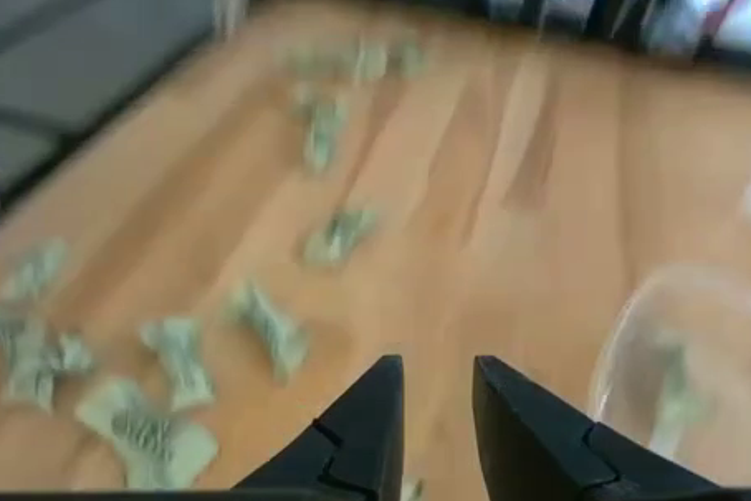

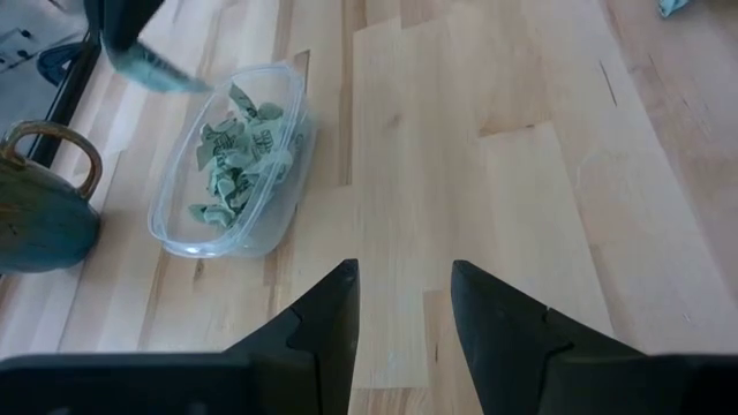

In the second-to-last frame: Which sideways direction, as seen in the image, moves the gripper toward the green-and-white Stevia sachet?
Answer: Left
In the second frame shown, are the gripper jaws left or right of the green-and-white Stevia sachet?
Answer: Right
